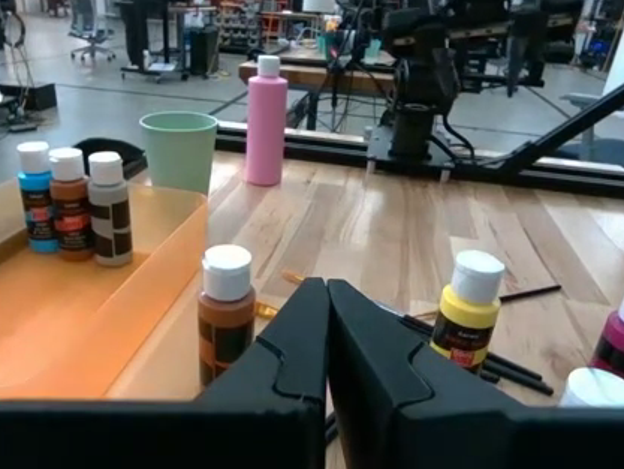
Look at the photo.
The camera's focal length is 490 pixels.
Question: Could you check which is nearer to the camera, the brown bottle seen at (228, 312) or pixel (434, 162)?
Answer: brown bottle seen at (228, 312)

Question: Looking at this photo, what's the depth of pixel (409, 228) in inches? Leave out the unit.
Answer: 21.1

Question: Quick one: depth of pixel (238, 203) in inches? Leave out the unit.
Answer: 22.4

Question: From the camera, how far is pixel (344, 330) in inches? Leave out the unit.
Answer: 3.2

Question: For pixel (377, 412) and pixel (509, 267), whose distance to the camera is larger?
Answer: pixel (509, 267)

Question: Report the depth value at pixel (473, 195). (in inches) Leave out the unit.
Answer: 26.2

